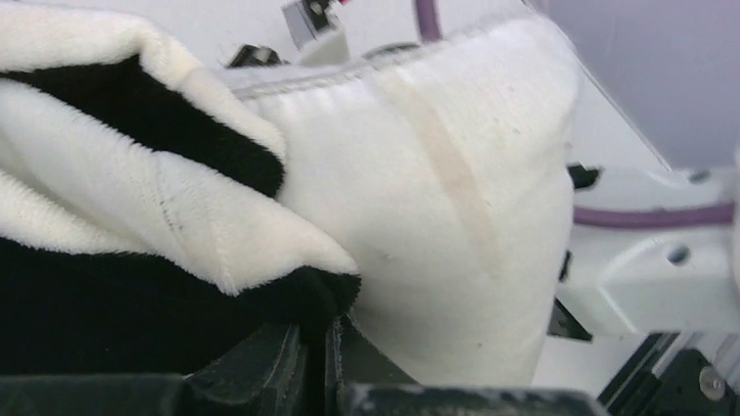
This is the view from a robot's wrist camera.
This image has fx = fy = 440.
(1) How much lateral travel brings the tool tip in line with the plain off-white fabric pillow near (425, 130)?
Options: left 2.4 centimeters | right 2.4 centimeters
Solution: right 2.4 centimeters
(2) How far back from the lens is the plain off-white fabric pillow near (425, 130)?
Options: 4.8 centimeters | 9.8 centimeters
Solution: 9.8 centimeters
